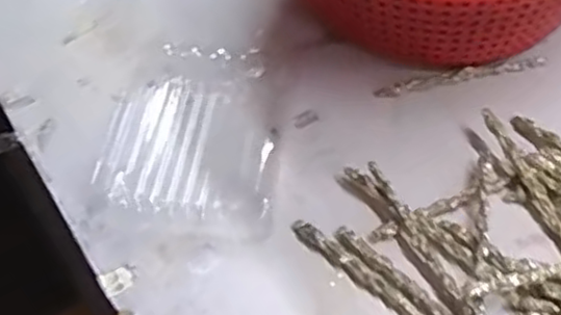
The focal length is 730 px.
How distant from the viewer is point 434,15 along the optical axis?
1.855 ft

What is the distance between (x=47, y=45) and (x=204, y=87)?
0.162 metres

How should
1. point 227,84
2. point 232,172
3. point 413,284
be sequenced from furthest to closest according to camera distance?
1. point 227,84
2. point 232,172
3. point 413,284

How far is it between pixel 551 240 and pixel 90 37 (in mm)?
445

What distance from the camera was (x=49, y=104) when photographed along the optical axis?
0.653m

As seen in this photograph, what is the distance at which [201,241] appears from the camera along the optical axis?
55.8cm

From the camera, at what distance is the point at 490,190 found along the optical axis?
1.840 feet

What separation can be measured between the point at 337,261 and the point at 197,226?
0.112m

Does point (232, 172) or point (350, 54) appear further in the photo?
point (350, 54)

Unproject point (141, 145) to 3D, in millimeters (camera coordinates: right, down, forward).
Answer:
(-114, -10, 612)

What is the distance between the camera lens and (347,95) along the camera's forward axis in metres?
0.640

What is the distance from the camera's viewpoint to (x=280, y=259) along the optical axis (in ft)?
1.783

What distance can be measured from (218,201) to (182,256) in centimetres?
5.2

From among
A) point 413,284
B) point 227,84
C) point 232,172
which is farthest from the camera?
point 227,84

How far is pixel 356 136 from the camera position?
0.612 m

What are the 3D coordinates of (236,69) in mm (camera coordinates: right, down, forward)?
(-38, -77, 652)

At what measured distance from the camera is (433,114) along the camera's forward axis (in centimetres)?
61.9

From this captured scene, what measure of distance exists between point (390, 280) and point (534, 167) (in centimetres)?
14.5

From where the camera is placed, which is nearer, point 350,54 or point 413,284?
point 413,284

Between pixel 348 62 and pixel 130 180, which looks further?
pixel 348 62

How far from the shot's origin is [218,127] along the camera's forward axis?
0.621m

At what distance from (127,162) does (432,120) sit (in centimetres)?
25.4

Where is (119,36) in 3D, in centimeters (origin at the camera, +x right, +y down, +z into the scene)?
(-14.7, -11.0, 68.6)
